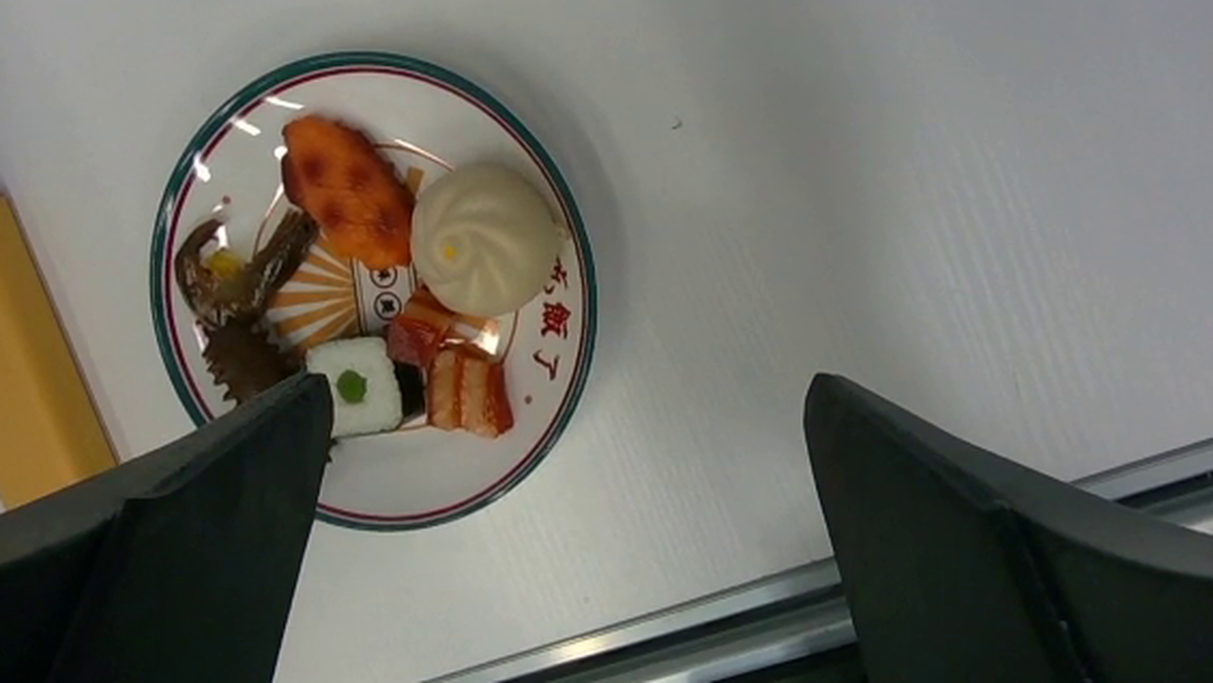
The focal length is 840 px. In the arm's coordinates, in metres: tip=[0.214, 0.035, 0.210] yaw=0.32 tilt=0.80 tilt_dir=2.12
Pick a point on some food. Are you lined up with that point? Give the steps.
Food: pixel (488, 239)
Where the gripper would land if it went straight down: (685, 288)
Error right in the picture ≈ -0.068 m
Error up in the picture ≈ 0.021 m
Picture right, in the arm's axes = (cos(yaw), sin(yaw)) = (cos(0.32), sin(0.32)) = (0.949, 0.315)
Picture up, in the arm's axes = (-sin(yaw), cos(yaw)) = (-0.315, 0.949)
Move = error right × picture right + error up × picture up = -0.068 × (0.949, 0.315) + 0.021 × (-0.315, 0.949) = (-0.071, -0.001) m
Goal = tip + move = (0.214, 0.035) + (-0.071, -0.001) = (0.143, 0.034) m
Length of the move = √((-0.071)² + (-0.001)²) = 0.071 m
Lined up (within 0.02 m)? 0.071 ≥ 0.02, so no
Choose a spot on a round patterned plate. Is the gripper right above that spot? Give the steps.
Round patterned plate: pixel (421, 475)
Where the gripper would land if it went straight down: (685, 288)
Error right in the picture ≈ -0.111 m
Error up in the picture ≈ -0.081 m
Picture right, in the arm's axes = (cos(yaw), sin(yaw)) = (cos(0.32), sin(0.32)) = (0.949, 0.315)
Picture up, in the arm's axes = (-sin(yaw), cos(yaw)) = (-0.315, 0.949)
Move = error right × picture right + error up × picture up = -0.111 × (0.949, 0.315) + (-0.081) × (-0.315, 0.949) = (-0.080, -0.112) m
Goal = tip + move = (0.214, 0.035) + (-0.080, -0.112) = (0.134, -0.077) m
Length of the move = √((-0.080)² + (-0.112)²) = 0.138 m
Lined up (within 0.02 m)? 0.138 ≥ 0.02, so no
